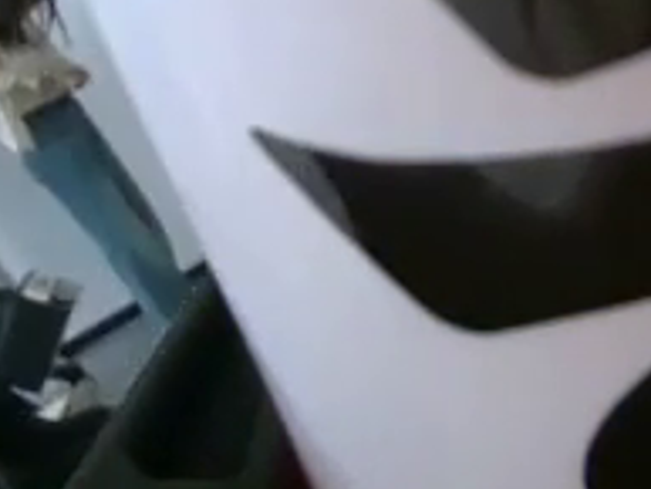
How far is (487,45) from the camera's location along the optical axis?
44mm

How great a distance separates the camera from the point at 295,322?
0.210ft

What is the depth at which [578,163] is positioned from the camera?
4.6cm

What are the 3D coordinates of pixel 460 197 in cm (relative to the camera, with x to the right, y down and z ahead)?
(0.6, -0.2, 5.0)

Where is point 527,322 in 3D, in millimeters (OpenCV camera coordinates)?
(10, 4, 54)

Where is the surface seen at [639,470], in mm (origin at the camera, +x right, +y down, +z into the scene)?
(17, 12, 59)

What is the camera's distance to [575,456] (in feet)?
0.196

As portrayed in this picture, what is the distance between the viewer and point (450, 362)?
5.8 cm

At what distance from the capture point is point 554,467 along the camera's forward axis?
61mm

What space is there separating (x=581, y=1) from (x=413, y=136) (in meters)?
0.011

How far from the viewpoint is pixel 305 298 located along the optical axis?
6.1 centimetres

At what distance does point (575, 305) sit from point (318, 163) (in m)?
0.014

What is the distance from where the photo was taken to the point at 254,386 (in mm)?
92

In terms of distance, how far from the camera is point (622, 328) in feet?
0.171
